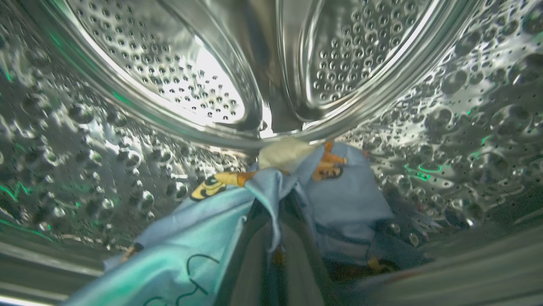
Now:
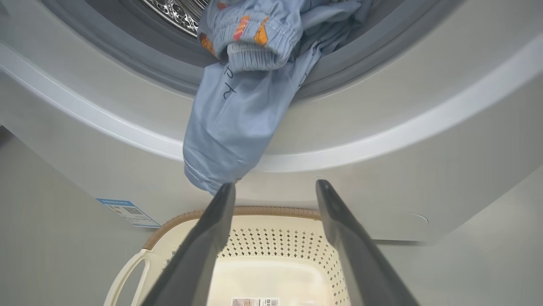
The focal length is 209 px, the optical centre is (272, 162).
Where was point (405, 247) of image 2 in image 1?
out of view
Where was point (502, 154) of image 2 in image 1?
out of view
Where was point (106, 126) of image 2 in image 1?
out of view
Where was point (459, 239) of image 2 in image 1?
out of view
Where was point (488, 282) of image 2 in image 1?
out of view
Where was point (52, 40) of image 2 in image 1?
out of view
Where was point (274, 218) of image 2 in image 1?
out of view
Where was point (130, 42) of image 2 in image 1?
out of view
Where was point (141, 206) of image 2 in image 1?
out of view
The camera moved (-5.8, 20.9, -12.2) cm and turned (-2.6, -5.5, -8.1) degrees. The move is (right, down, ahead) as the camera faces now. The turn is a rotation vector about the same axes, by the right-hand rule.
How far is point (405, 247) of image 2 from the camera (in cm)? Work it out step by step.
In image 1: out of view, so can't triangulate
Estimated depth: about 42.0 cm
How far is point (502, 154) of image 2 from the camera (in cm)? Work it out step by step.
In image 1: out of view, so can't triangulate
Estimated depth: about 20.1 cm
